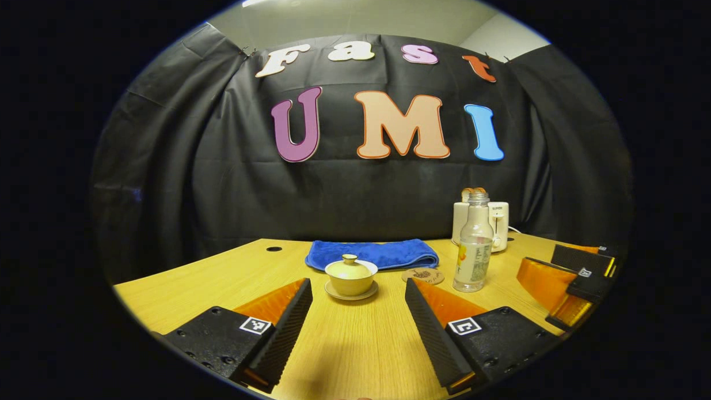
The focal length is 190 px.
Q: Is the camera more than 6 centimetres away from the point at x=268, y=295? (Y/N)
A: Y
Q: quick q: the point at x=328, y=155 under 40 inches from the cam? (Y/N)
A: Y
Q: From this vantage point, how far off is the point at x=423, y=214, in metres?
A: 0.636 metres
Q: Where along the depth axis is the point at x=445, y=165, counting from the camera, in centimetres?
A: 60.0 centimetres
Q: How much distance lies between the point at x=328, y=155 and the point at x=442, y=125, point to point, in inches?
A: 17.6 inches
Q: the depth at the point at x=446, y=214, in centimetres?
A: 62.3 centimetres
